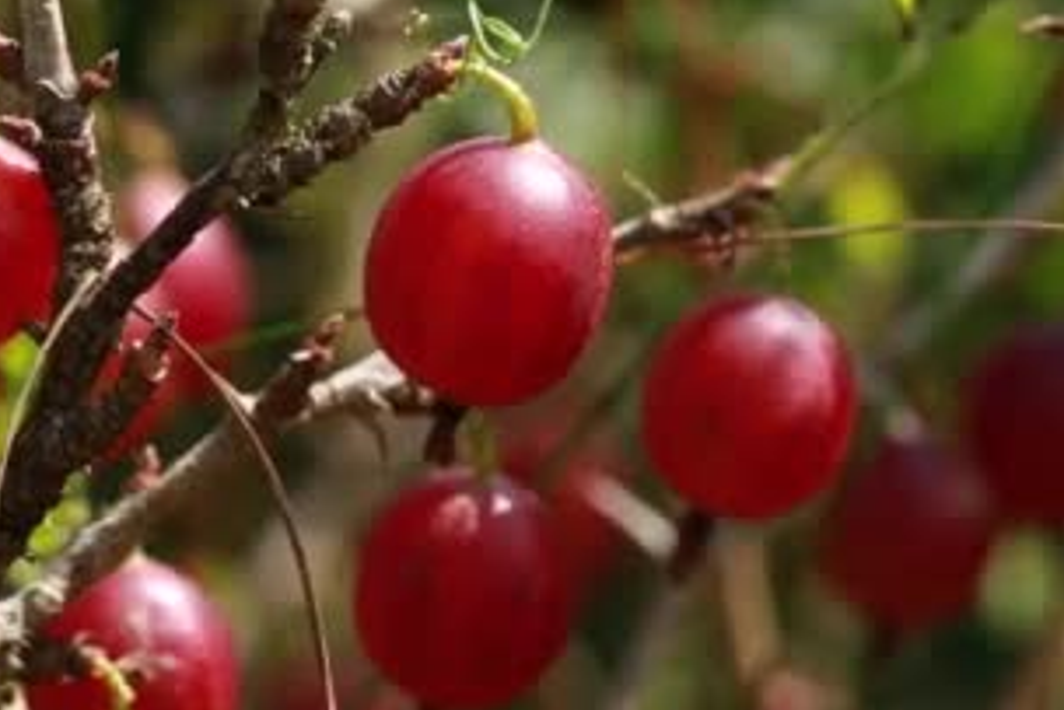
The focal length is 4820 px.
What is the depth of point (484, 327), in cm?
31.2
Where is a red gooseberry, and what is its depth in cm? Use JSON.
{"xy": [488, 271], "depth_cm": 31.0}
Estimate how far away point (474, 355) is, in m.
0.314
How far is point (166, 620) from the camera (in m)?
0.332
